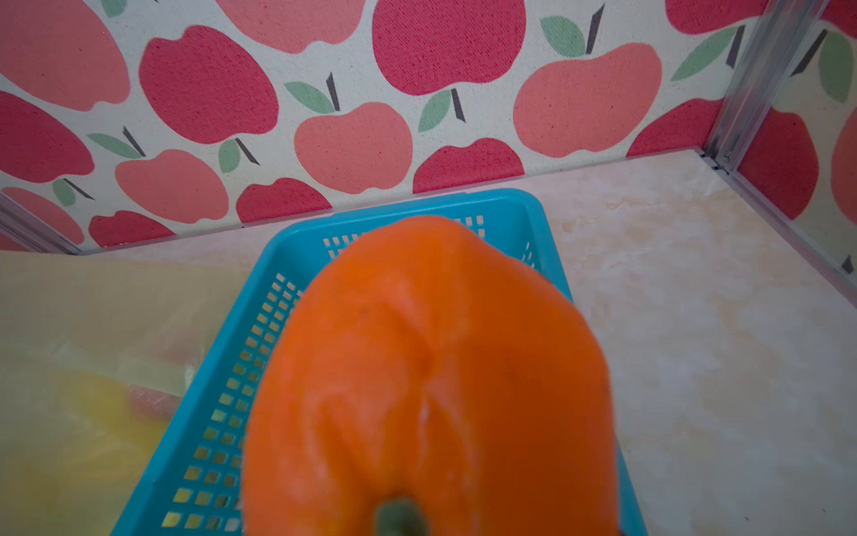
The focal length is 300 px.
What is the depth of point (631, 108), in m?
0.414
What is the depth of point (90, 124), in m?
0.451
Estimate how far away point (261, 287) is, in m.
0.269
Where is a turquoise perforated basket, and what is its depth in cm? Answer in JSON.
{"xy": [185, 499], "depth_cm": 19.0}
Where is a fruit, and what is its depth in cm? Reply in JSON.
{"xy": [581, 103], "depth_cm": 41.2}
